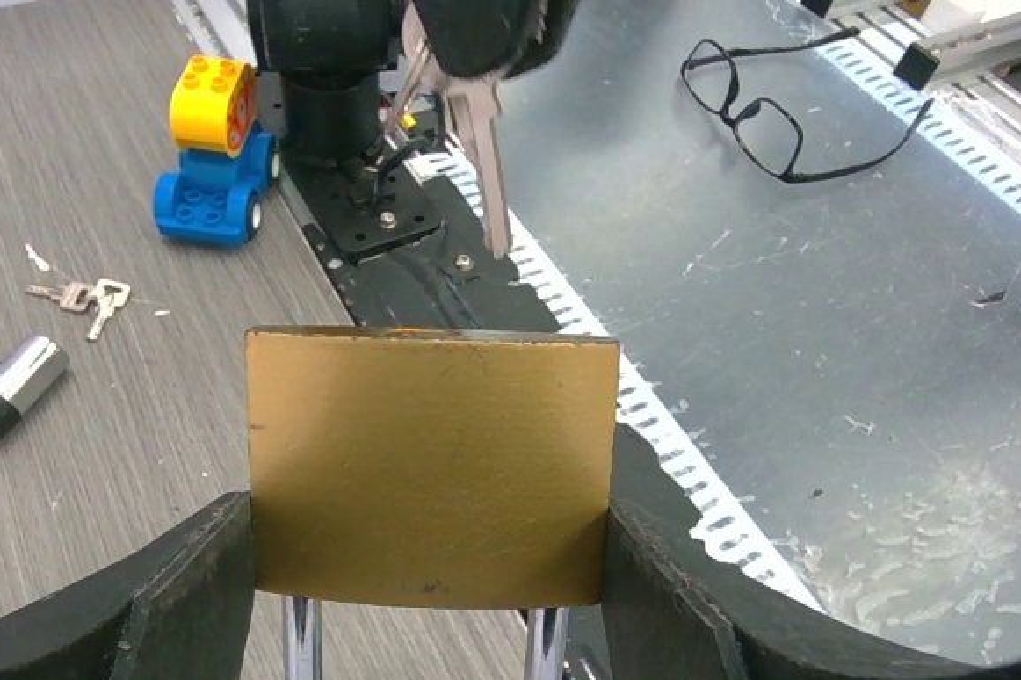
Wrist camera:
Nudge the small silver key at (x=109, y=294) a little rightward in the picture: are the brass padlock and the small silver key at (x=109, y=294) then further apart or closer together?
closer together
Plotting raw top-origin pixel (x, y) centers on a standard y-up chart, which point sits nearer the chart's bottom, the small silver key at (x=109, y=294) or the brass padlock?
the small silver key
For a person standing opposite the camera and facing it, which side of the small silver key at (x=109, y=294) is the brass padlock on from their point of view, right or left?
left
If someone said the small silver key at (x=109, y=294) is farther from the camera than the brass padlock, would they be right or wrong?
right
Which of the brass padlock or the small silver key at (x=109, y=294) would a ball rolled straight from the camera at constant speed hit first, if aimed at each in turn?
the brass padlock
